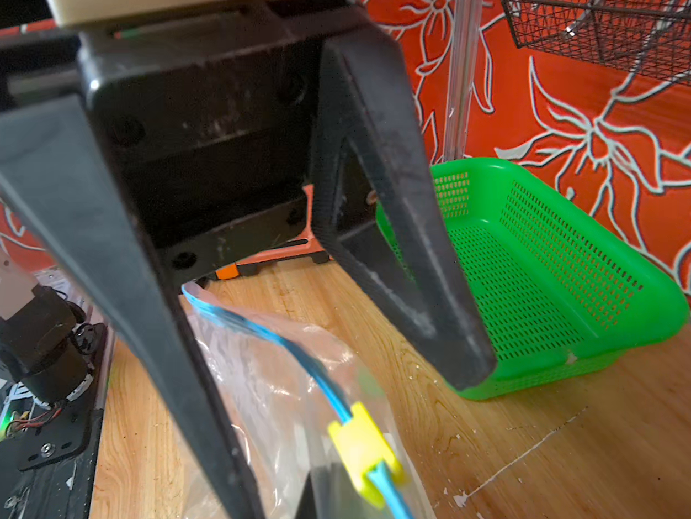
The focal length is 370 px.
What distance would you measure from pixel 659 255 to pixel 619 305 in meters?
0.153

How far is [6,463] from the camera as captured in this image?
39.7cm

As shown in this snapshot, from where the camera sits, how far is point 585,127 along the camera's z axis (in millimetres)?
585

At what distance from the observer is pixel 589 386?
1.374 ft

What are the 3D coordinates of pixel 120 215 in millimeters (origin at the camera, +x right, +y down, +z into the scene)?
(-45, -8, 73)

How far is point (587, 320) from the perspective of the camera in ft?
1.573

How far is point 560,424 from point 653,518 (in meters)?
0.092

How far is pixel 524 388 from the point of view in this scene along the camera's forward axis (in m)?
0.416

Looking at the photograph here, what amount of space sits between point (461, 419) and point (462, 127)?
644 mm

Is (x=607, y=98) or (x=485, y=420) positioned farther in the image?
(x=607, y=98)

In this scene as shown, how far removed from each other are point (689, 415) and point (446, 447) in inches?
9.80

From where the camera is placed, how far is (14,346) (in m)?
0.368

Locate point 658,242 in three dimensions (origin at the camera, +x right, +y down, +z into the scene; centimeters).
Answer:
(42.4, -2.0, 52.4)

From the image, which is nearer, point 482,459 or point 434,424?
point 482,459

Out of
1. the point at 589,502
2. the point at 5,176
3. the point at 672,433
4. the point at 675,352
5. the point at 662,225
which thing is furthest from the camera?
the point at 662,225

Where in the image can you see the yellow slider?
(362, 461)

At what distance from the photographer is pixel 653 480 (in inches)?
13.56

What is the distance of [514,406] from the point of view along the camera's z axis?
16.08 inches
